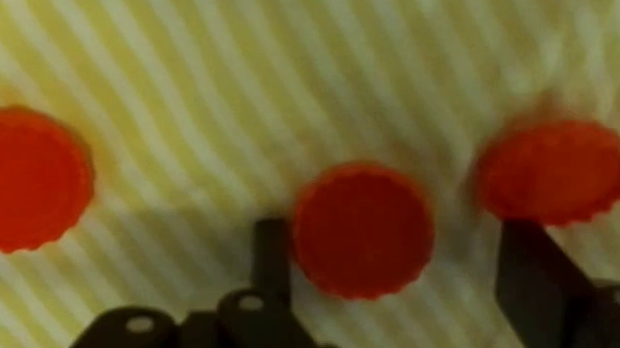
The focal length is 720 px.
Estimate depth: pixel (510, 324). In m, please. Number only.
0.163
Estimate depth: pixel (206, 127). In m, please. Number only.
0.149
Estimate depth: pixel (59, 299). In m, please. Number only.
0.164
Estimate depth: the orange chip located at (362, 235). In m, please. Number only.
0.160
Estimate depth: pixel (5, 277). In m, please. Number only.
0.159
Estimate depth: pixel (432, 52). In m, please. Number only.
0.147
